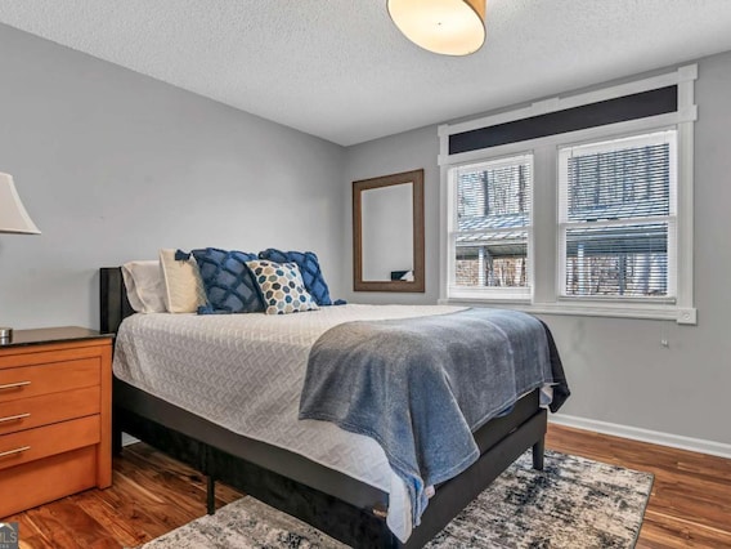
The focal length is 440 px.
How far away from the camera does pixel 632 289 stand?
3.17 meters

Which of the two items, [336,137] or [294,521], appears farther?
[336,137]

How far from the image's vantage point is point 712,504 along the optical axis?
2.19 m

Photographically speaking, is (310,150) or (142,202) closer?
(142,202)

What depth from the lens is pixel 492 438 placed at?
193cm

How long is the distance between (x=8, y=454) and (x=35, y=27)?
225cm

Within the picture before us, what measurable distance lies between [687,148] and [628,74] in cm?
65

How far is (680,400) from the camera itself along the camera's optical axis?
2972 millimetres

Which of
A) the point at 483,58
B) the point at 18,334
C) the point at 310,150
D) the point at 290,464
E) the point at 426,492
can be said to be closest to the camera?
the point at 426,492

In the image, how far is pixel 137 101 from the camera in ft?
9.77

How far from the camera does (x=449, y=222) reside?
13.2 feet

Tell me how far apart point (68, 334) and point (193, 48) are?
1797mm

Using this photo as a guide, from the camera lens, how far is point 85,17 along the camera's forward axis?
233 centimetres

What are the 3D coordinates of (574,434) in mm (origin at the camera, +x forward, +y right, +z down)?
(3183, 1467, 1127)

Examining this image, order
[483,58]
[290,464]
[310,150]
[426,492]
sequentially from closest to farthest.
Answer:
[426,492], [290,464], [483,58], [310,150]

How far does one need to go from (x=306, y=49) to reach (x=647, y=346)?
116 inches

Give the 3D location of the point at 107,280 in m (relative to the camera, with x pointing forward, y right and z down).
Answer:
(2.68, -1.59, 0.04)

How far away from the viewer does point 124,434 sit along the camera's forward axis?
284 cm

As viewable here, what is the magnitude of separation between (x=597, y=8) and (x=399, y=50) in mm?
1065

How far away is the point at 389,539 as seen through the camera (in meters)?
1.38

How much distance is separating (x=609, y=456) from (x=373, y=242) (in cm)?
268

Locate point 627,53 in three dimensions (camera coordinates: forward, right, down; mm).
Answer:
(2824, 1623, -1371)

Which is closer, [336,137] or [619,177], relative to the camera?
[619,177]
